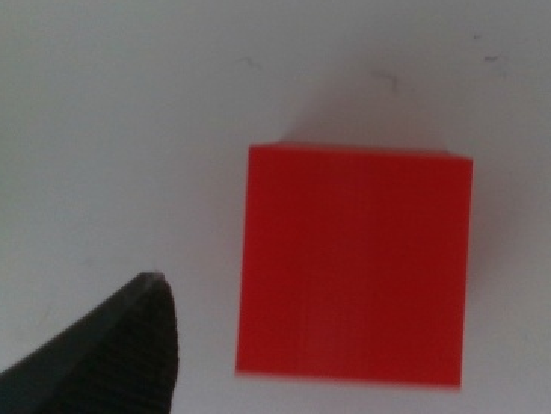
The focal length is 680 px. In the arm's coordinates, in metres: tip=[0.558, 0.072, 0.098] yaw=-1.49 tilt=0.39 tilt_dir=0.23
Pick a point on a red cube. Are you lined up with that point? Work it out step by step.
Red cube: pixel (355, 227)
Where the gripper would land: (383, 287)
Gap right in the image ≈ -0.006 m
Gap up in the image ≈ 0.014 m
Image right, in the arm's axes = (cos(yaw), sin(yaw)) = (cos(-1.49), sin(-1.49)) = (0.081, -0.997)
Image up, in the arm's axes = (-sin(yaw), cos(yaw)) = (0.997, 0.081)
Move = gap right * image right + gap up * image up = -0.006 * (0.081, -0.997) + 0.014 * (0.997, 0.081) = (0.013, 0.007) m
Target = tip + move = (0.558, 0.072) + (0.013, 0.007) = (0.571, 0.079) m
Length of the move = sqrt(0.013^2 + 0.007^2) = 0.015 m
Lined up (within 0.02 m)? 0.015 < 0.02, so yes
